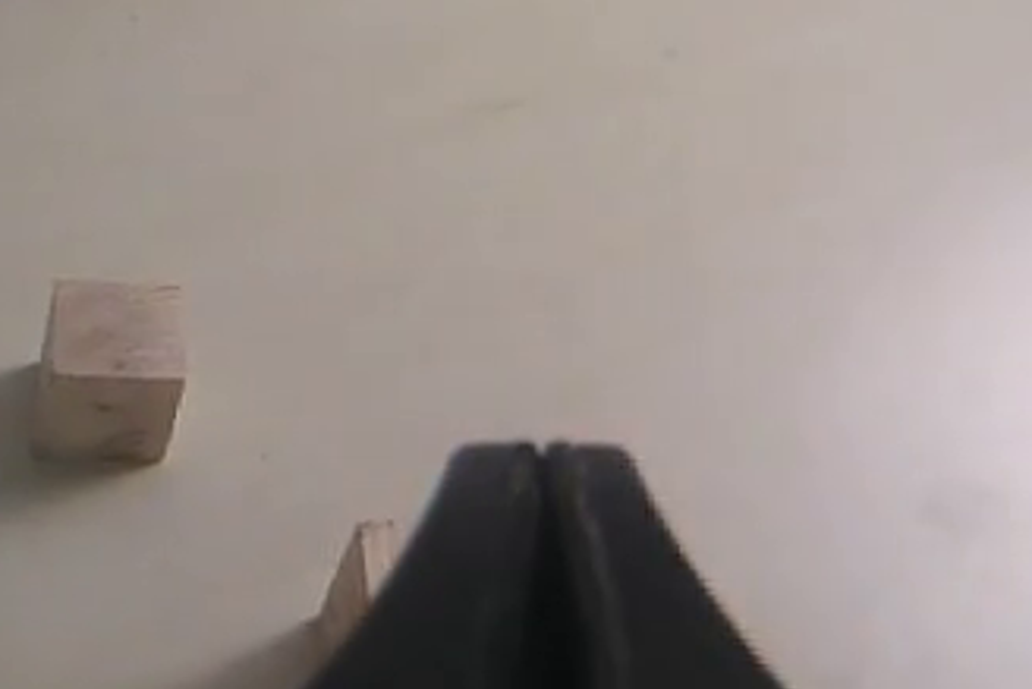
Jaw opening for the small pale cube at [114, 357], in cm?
About 4.0 cm.
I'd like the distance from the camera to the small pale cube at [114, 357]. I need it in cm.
About 46.2 cm.
